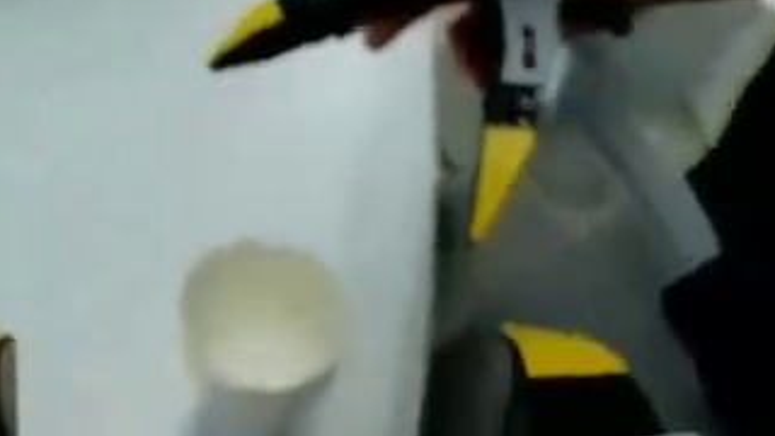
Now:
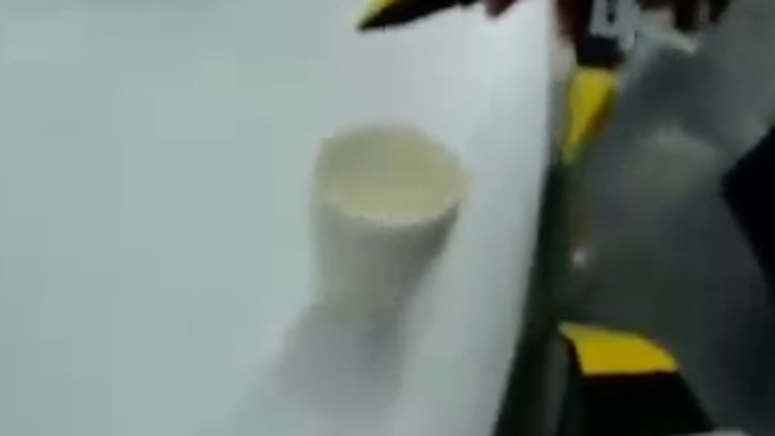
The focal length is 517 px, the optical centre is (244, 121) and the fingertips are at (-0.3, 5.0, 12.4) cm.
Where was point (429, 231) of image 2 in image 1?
[316, 382]
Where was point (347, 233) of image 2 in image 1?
[225, 388]
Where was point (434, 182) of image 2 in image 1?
[314, 323]
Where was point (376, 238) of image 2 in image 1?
[257, 393]
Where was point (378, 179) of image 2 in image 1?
[251, 308]
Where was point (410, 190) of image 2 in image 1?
[288, 334]
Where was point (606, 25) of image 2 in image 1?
[523, 69]
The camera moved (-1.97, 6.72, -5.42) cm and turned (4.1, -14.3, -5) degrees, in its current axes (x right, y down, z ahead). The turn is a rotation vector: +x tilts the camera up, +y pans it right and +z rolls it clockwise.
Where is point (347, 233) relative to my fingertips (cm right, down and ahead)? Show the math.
Match in image 1: (225, 388)
Lens distortion: too large to triangulate
Estimated depth ≈ 22.8 cm
Right of the camera ≈ 4.7 cm
Down from the camera ≈ 5.1 cm
From the fingertips = (right, down, depth) - fingertips = (4.7, 5.1, 22.8) - (-0.3, 5.0, 12.4) = (5.0, 0.1, 10.4) cm
If I closed now, would that point be between the fingertips? no
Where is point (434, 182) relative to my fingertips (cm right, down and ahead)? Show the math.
Match in image 1: (314, 323)
Lens distortion: small
Without the rotation = (314, 323) rotated by (-4.1, 14.3, 5) degrees = (436, 394)
Parallax in y = 394 - 182 = 212 px
Pixels from centre = 394 - 121 = 273 px
Depth = (focal length · move down - pixels from centre · move ahead) / parallax = (517 · 6.72 - 273 · (-5.42)) / 212 = (3474.24 - (-1479.66)) / 212 = 4953.9 / 212 = 23.4 cm
Right of the camera ≈ 9.1 cm
Down from the camera ≈ 2.9 cm
From the fingertips = (right, down, depth) - fingertips = (9.1, 2.9, 23.4) - (-0.3, 5.0, 12.4) = (9.4, -2.1, 11.0) cm
If I closed now, would that point be between the fingertips? no
